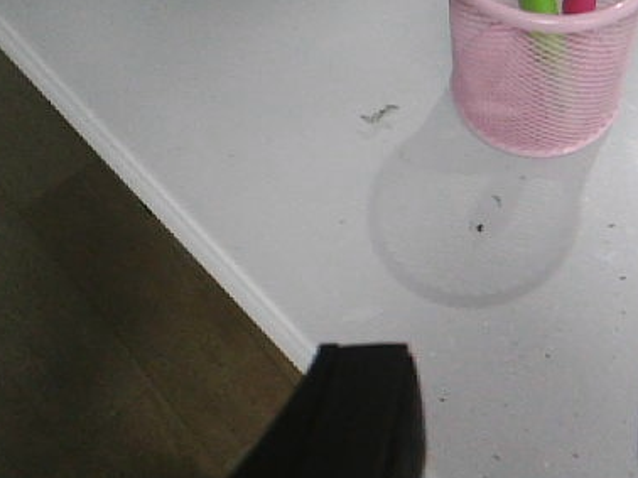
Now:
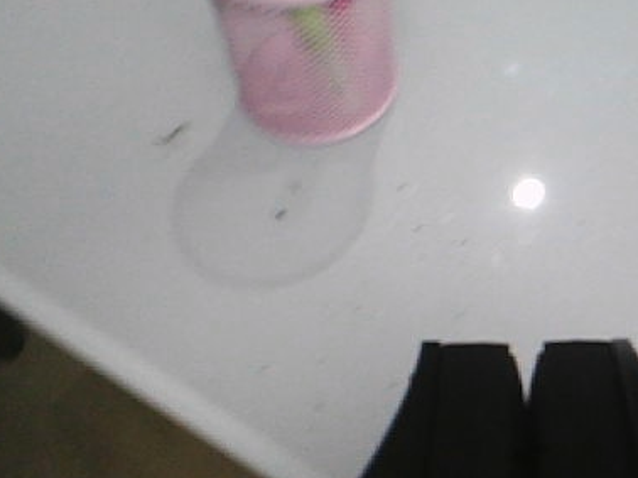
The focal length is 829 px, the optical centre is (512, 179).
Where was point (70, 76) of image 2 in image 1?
[288, 35]
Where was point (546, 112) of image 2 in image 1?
out of view
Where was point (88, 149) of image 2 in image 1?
[298, 119]
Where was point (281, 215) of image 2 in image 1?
[479, 228]
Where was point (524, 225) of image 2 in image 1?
out of view
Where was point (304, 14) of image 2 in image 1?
[544, 37]
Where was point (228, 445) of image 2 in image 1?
out of view
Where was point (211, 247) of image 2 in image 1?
[405, 251]
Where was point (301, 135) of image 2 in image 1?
[510, 144]
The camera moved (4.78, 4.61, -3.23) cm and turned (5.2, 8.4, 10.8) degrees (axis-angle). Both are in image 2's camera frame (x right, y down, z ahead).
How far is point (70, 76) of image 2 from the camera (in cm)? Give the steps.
Same point in image 1: (288, 35)
Lens distortion: small
With the camera's turn undone = (288, 35) rotated by (-5.2, -8.4, -10.8) degrees = (137, 164)
Parallax in y = 164 - 76 = 88 px
Pixels from centre = 164 - 179 = -15 px
Depth = (focal length × move down - pixels from centre × move ahead) / parallax = (829 × 4.61 - (-15) × (-3.23)) / 88 = (3821.69 - 48.45) / 88 = 3773.24 / 88 = 42.9 cm
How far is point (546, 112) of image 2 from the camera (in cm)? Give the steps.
Same point in image 1: out of view, so can't triangulate
Depth ≈ 43.3 cm
